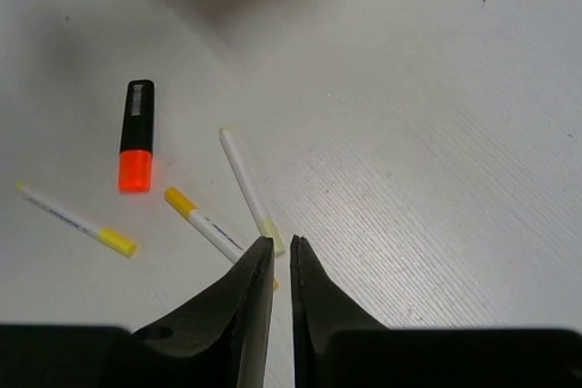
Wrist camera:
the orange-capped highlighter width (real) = 0.025 m.
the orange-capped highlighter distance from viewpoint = 0.395 m.
